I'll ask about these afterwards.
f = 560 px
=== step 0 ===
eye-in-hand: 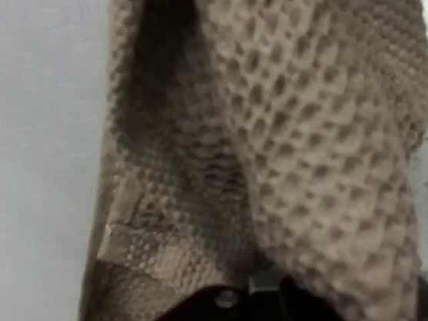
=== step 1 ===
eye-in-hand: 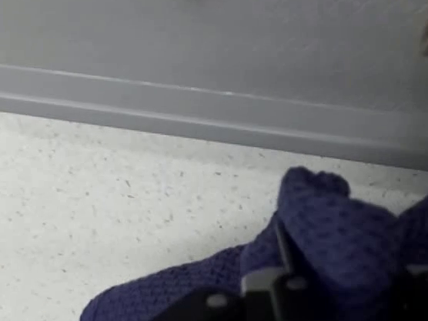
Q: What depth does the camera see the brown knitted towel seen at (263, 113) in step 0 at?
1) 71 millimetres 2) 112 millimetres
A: 2) 112 millimetres
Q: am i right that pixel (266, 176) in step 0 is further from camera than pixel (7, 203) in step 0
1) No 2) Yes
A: 1) No
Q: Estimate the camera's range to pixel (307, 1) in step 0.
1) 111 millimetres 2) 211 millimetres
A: 1) 111 millimetres
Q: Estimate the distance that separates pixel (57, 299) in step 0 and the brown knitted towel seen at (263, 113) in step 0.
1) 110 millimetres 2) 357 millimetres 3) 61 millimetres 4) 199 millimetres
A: 4) 199 millimetres
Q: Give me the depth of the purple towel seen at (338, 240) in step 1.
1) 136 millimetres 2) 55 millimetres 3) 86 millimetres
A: 1) 136 millimetres
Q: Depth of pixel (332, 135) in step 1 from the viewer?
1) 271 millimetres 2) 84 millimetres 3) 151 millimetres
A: 1) 271 millimetres
